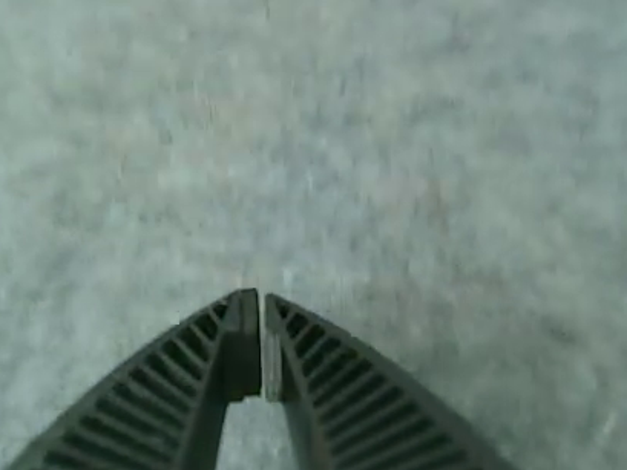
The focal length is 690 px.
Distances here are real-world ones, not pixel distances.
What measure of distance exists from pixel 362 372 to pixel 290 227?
140 mm

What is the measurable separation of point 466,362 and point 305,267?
6.1 cm

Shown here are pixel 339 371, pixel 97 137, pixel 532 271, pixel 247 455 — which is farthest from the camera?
pixel 97 137

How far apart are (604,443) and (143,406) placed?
156 mm

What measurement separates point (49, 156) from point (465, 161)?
159 millimetres

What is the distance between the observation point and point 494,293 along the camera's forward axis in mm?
235

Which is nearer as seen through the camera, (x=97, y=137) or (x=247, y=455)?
(x=247, y=455)

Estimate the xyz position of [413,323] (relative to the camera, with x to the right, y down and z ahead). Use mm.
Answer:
(32, 29, 227)

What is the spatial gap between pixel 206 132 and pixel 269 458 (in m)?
0.13

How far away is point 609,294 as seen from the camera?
0.24 metres

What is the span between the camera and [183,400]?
0.10m

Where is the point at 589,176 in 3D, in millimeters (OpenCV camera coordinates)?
(105, -22, 265)

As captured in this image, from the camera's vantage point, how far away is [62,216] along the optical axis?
0.24 meters

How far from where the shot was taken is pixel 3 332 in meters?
0.22

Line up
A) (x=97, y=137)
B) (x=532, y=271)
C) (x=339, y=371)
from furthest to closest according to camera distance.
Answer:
1. (x=97, y=137)
2. (x=532, y=271)
3. (x=339, y=371)

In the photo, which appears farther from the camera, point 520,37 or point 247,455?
point 520,37

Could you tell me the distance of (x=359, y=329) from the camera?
22.5cm

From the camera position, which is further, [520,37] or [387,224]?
[520,37]

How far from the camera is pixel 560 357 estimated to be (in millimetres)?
222

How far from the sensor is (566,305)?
0.764ft

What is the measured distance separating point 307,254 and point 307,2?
142mm

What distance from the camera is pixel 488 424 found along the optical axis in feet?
0.69

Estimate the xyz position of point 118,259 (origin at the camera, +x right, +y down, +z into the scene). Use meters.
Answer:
(-0.067, 0.008, 0.236)
